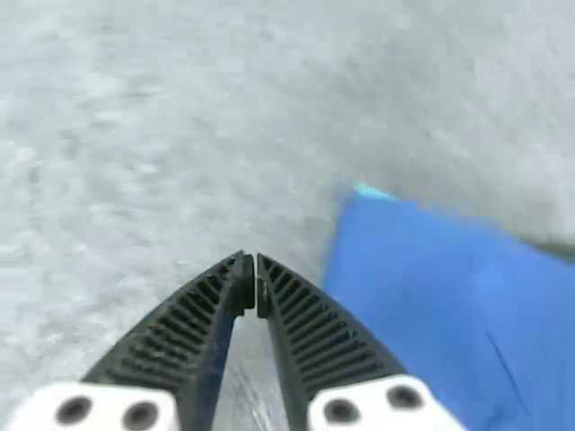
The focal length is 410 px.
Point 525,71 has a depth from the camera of 12.6 in.
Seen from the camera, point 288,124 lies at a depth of 12.0 in.
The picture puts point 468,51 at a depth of 12.5 in.
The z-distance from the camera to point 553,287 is 12.0 in.
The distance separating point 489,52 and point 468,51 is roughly 0.7 in.
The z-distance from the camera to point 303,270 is 11.8 in.
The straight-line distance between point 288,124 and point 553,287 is 9.2 in.
